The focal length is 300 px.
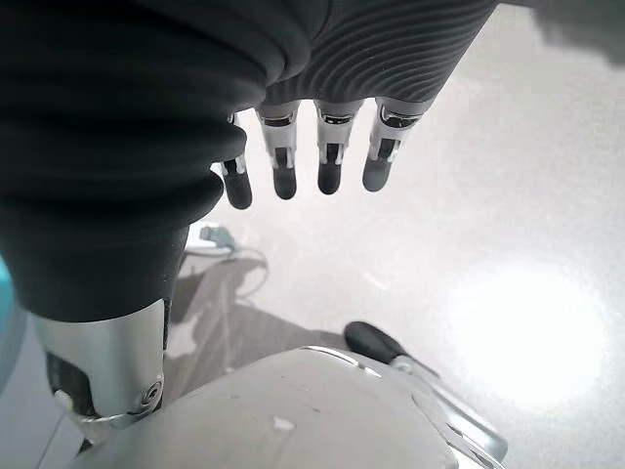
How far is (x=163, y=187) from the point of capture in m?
0.068

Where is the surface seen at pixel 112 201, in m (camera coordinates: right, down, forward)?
(-0.041, -0.008, 0.063)

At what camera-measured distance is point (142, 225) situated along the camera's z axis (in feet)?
0.217

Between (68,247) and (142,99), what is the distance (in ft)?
0.112

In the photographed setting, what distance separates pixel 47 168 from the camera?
0.175 feet

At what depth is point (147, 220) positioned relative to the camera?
0.067m

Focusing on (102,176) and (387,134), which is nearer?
(102,176)

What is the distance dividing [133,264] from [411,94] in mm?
108

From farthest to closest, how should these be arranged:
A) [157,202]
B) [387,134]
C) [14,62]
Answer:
[387,134] → [157,202] → [14,62]

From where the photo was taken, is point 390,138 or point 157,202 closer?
point 157,202

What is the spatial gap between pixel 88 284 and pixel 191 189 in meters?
0.032

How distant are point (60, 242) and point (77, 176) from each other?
0.015 m

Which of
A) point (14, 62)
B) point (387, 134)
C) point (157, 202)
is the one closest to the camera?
point (14, 62)

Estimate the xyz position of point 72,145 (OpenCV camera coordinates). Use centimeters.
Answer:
(-4.2, -1.7, 5.3)

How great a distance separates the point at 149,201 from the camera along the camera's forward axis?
0.067 m

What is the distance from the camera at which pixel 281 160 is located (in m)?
0.173

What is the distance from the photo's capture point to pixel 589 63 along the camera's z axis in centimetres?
56.7

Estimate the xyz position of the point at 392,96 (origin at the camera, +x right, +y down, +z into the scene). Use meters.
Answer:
(0.031, -0.053, 0.111)

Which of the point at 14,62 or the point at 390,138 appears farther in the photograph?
the point at 390,138

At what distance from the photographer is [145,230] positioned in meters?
0.067

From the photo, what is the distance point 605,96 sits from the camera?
1.805ft

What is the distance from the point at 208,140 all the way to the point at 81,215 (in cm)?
3.0
